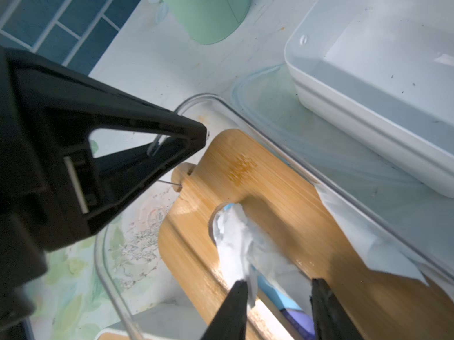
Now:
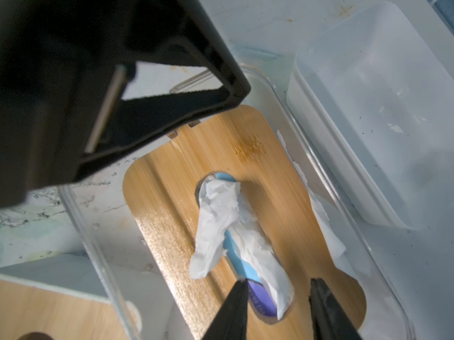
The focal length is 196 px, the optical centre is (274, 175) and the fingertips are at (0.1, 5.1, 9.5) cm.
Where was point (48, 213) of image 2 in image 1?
[145, 272]
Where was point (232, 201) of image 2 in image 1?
[238, 224]
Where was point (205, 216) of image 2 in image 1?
[224, 252]
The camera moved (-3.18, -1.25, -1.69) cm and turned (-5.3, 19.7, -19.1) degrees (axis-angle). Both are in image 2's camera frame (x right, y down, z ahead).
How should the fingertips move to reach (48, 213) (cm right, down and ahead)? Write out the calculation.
Match in image 1: (145, 272)
Lens distortion: small
With the camera's turn undone = (145, 272) rotated by (5.3, -19.7, 19.1) degrees = (-13, 207)
Disparity in x = -13 - 48 = -61 px
Pixels from centre = -13 - 274 = -287 px
Depth = (focal length * move right - pixels from centre * move ahead) / disparity = (196 * (-3.18) - (-287) * (-1.69)) / (-61) = (-623.28 - 485.03) / (-61) = -1108.31 / (-61) = 18.2 cm
Right of the camera ~ -21.1 cm
Down from the camera ~ 3.3 cm
From the fingertips = (right, down, depth) - fingertips = (-21.1, 3.3, 18.2) - (0.1, 5.1, 9.5) = (-21.2, -1.8, 8.7) cm
If I closed now, would that point be between the fingertips? no
